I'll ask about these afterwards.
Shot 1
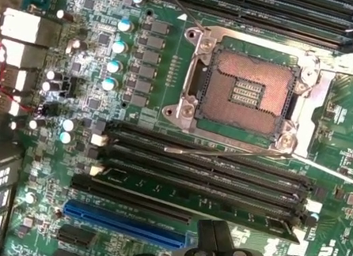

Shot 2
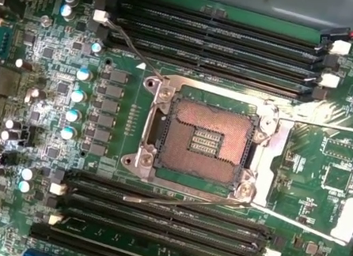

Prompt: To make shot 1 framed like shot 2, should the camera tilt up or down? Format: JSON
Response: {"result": "up"}

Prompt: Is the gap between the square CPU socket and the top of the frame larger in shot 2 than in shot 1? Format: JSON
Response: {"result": "yes"}

